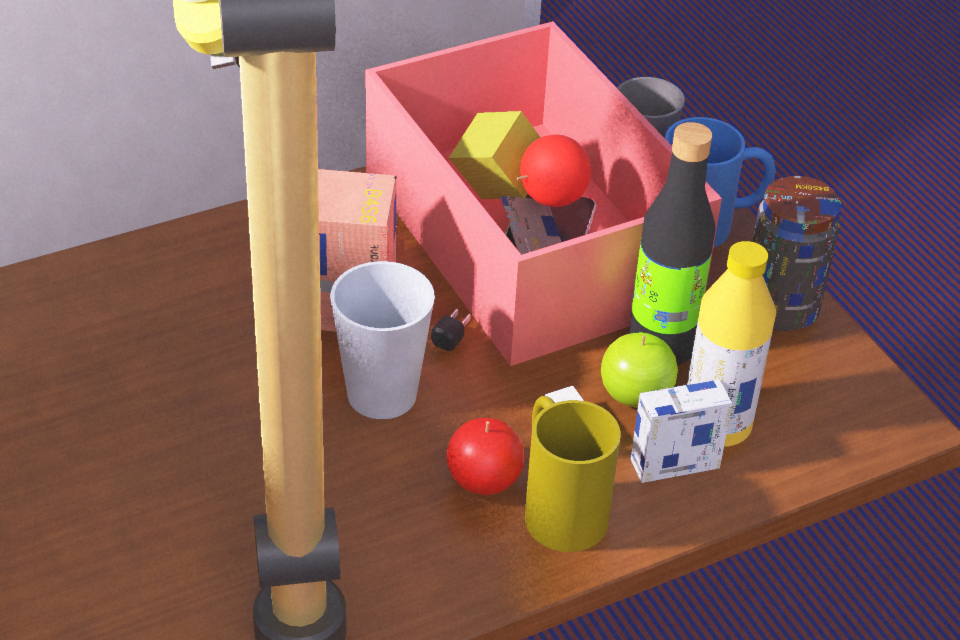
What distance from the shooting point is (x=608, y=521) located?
1.404 metres

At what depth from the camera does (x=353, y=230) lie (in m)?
1.484

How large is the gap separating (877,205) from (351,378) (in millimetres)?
1613

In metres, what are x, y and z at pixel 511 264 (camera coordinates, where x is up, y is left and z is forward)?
(0.046, -0.026, 1.475)

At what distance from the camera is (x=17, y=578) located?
4.433 feet

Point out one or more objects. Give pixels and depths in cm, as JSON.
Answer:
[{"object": "jar", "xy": [797, 246], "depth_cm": 151.6}, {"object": "bottle", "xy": [676, 247], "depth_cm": 145.7}]

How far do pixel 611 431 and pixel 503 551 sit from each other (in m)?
0.129

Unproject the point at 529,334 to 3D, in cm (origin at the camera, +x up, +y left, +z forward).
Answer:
(-1.2, -4.3, 152.7)

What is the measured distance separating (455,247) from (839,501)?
40.1cm

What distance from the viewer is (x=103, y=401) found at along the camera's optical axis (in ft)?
4.895

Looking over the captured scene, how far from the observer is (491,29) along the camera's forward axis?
2.056 meters

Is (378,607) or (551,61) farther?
(551,61)

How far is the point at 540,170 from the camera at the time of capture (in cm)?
158.4

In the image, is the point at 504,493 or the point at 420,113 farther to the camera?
the point at 420,113

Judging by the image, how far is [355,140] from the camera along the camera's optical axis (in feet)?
6.778

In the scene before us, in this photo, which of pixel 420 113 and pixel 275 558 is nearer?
pixel 275 558

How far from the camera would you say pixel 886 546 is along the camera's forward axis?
2345mm

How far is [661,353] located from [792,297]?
0.151 m
